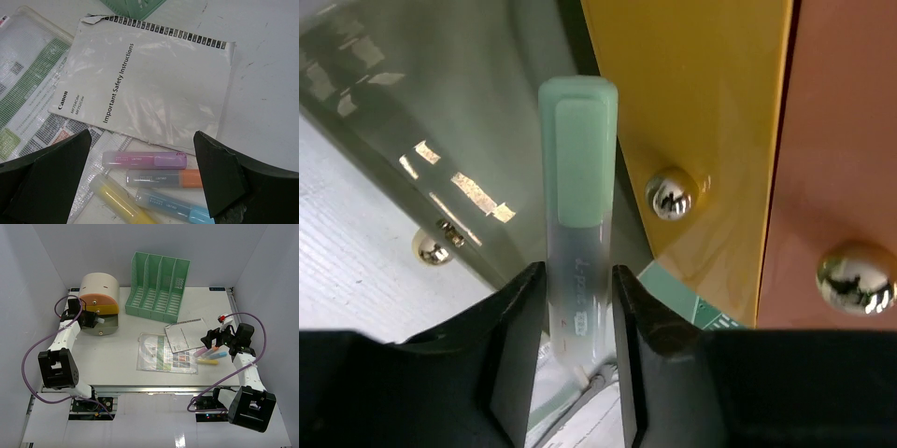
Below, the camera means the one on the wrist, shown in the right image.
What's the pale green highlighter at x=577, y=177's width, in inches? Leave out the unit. 0.9
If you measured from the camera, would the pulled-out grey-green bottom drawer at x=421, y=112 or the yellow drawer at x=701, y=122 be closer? yellow drawer
